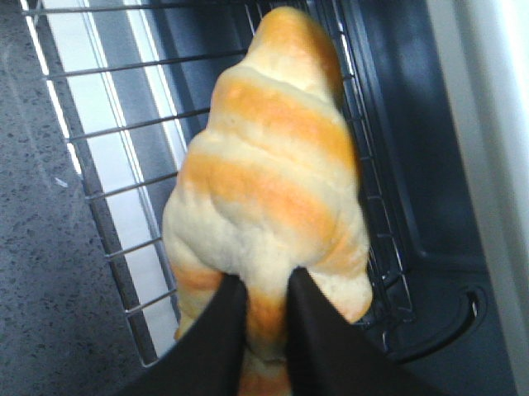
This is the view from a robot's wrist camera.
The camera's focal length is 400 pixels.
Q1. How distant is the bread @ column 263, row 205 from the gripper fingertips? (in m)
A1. 0.030 m

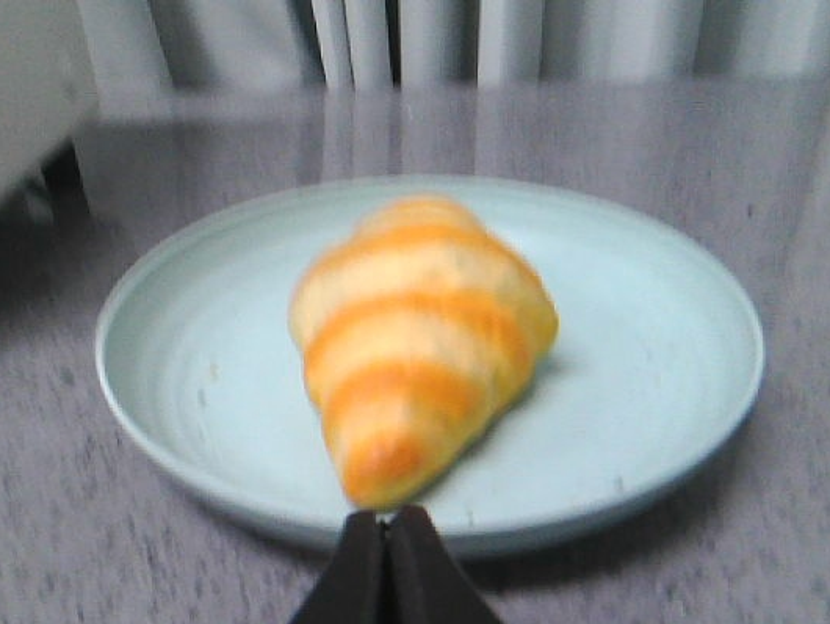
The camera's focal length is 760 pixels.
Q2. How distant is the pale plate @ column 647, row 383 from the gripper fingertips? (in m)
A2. 0.153 m

